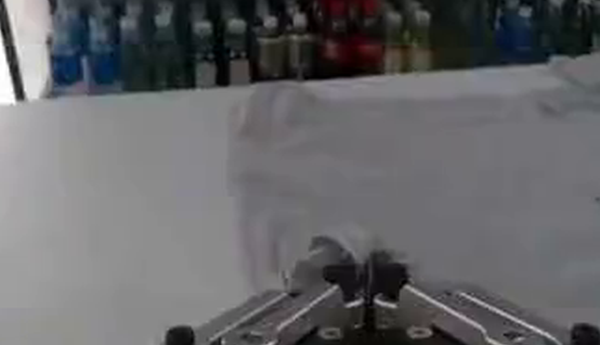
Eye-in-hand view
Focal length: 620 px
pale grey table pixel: column 10, row 238
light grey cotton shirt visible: Y
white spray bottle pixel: white spray bottle not found
